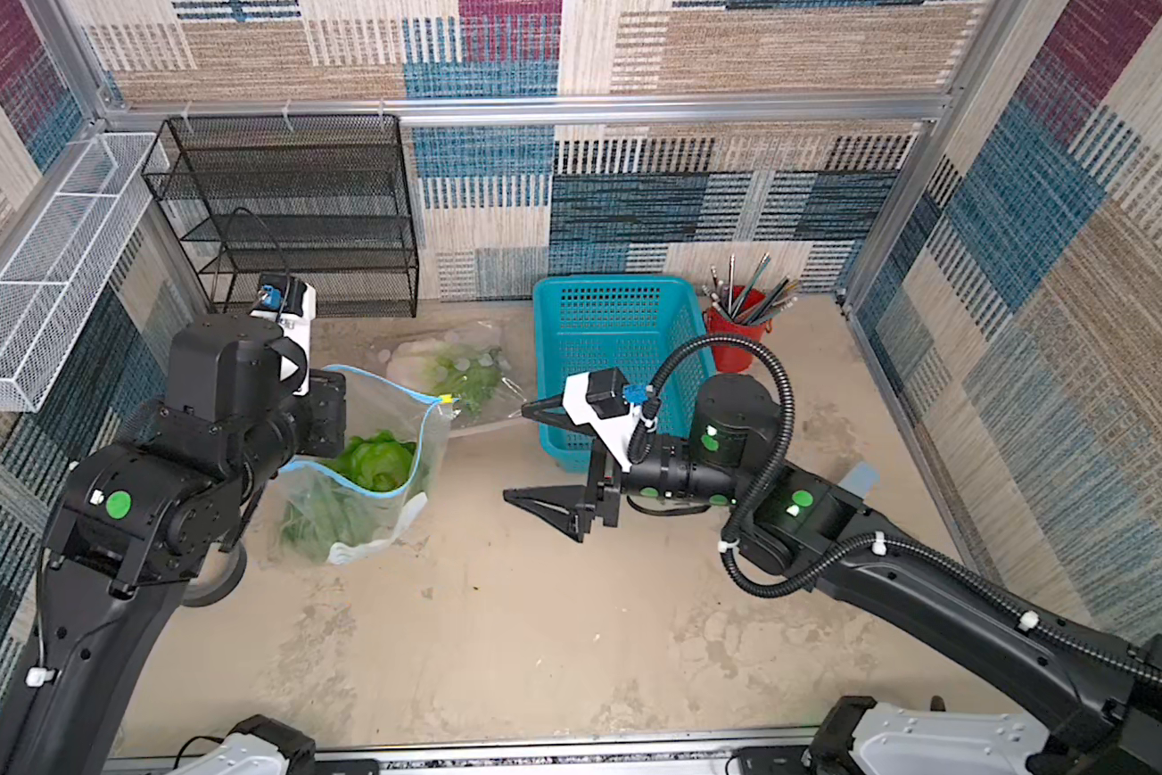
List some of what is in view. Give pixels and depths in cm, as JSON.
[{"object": "white wire mesh tray", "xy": [72, 248], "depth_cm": 82.9}]
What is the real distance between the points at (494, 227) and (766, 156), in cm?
44.5
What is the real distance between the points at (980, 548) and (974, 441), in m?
0.152
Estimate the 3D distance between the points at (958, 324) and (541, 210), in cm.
64.5
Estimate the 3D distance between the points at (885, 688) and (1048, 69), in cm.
77.5
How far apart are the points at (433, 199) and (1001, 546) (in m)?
0.958
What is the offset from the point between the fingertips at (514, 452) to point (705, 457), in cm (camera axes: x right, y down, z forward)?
15.2, -0.7, -8.5
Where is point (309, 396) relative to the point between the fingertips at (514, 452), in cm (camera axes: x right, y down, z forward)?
-16.5, -5.5, -8.5
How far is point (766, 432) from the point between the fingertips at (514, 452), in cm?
22.6
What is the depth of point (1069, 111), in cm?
77.8
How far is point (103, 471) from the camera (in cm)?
39.4
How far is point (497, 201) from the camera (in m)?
1.108
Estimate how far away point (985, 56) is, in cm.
89.3
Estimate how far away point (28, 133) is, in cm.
82.3
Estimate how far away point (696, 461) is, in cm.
55.6
